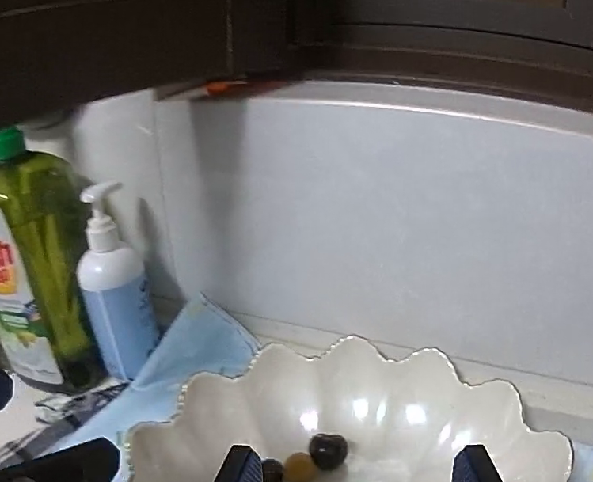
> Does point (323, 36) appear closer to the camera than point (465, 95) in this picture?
No
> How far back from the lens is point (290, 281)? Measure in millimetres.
Approx. 392 mm
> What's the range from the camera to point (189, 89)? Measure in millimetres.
Approx. 391 mm
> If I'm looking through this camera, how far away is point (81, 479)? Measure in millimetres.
Approx. 127 mm
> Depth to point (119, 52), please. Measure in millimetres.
Approx. 250 mm
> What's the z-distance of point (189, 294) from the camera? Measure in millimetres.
Approx. 446 mm
